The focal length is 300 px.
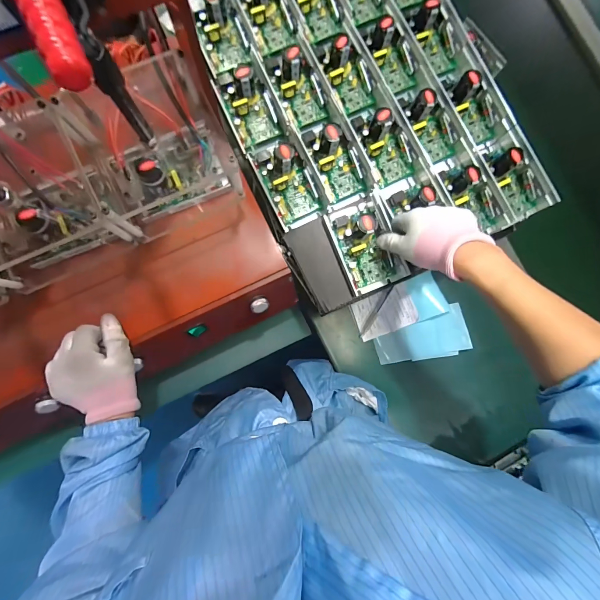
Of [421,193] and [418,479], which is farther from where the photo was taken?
[421,193]

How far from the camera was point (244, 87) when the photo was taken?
435mm

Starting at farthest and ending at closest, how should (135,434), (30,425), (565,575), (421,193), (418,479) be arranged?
(30,425), (421,193), (135,434), (418,479), (565,575)

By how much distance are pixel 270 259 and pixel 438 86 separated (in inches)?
14.32

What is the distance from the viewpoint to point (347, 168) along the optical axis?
1.536 feet

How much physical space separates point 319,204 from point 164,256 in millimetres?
241

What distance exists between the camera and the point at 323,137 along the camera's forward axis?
1.437 feet

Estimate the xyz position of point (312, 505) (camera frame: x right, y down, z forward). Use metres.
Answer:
(0.008, 0.133, 0.197)

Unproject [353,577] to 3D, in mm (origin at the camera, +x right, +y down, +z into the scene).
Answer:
(27, 143, 157)

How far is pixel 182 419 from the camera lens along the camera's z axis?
124.4cm

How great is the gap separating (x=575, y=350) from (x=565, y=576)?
0.672 feet

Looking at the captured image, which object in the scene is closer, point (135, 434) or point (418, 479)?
point (418, 479)

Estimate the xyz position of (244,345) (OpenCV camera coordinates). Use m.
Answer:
(-0.107, 0.088, 0.584)

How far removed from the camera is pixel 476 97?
0.478 metres

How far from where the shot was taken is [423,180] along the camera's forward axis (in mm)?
466

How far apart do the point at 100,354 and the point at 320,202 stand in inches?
14.17

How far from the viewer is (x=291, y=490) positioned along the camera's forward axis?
21.1 centimetres

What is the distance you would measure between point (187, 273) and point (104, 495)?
0.927 feet

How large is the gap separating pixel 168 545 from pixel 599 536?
0.846ft

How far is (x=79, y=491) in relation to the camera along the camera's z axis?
0.334m

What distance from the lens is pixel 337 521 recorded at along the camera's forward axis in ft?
0.603

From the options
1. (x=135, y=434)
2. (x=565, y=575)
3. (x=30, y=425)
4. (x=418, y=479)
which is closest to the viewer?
(x=565, y=575)
